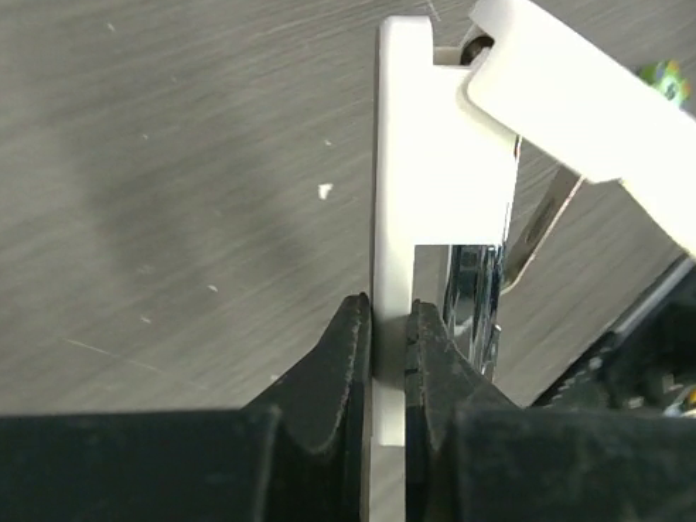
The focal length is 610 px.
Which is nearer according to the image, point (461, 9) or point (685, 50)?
point (461, 9)

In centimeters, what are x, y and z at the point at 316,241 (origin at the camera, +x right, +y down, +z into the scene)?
(-1.7, -1.1, 33.6)

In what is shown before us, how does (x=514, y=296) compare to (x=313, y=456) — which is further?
(x=514, y=296)

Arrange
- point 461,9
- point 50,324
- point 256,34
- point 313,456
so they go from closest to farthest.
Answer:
point 313,456 → point 50,324 → point 256,34 → point 461,9

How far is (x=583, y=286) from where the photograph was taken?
1.488 ft

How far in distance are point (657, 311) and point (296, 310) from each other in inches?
12.92

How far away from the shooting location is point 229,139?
0.32 metres

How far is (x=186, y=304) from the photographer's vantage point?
0.974ft

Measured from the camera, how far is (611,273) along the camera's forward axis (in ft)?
1.56

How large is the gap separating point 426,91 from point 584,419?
0.09 m

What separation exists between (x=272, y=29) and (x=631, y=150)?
0.26 metres

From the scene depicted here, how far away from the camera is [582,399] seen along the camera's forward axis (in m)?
0.44

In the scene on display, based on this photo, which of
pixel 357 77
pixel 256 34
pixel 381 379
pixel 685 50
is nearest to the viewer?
pixel 381 379

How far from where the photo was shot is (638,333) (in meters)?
0.47

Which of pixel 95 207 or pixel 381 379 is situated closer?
pixel 381 379

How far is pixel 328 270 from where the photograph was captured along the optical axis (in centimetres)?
33.9

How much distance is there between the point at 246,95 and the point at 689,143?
9.75 inches

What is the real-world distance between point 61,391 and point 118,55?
0.499 ft

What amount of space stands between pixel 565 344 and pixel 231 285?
25.6cm

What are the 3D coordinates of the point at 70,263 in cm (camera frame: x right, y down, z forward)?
(-11.9, 0.1, 27.3)

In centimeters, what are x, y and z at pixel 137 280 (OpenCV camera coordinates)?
(-9.5, 0.9, 28.7)

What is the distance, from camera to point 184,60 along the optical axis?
0.31 meters

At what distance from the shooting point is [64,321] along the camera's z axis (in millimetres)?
270
